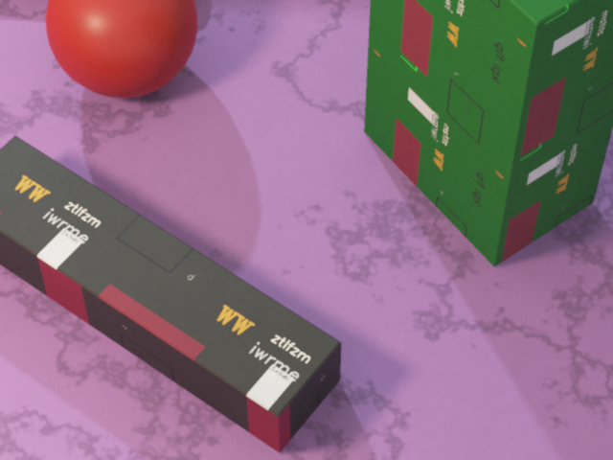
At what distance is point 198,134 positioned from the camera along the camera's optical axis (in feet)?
2.631

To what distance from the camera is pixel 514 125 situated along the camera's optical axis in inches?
26.34

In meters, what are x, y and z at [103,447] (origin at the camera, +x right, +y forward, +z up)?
(-0.090, 0.702, -0.096)

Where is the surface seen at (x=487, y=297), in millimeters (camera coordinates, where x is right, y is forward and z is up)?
(85, 747, -32)

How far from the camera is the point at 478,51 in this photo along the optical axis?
663mm

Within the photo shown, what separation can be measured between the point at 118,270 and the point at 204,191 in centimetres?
8.6

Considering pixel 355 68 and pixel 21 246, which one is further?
pixel 355 68

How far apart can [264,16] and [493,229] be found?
193mm

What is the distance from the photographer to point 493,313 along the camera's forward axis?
29.19 inches

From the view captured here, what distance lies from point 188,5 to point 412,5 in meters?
0.141

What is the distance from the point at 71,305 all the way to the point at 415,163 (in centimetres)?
17.9

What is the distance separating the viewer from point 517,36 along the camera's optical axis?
2.070ft

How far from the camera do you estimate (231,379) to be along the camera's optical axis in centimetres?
68.1

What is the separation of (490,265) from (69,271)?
0.199 meters

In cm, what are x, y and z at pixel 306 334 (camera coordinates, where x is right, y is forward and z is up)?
(0.0, 69.4, -4.6)

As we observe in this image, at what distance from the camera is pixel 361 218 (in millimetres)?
772

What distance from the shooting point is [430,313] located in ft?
2.433

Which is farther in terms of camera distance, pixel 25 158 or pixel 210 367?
pixel 25 158

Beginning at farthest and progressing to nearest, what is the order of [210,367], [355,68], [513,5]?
1. [355,68]
2. [210,367]
3. [513,5]

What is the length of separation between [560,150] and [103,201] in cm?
21.0

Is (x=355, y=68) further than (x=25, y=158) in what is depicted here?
Yes

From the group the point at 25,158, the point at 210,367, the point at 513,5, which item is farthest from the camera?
the point at 25,158

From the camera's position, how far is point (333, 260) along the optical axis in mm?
759
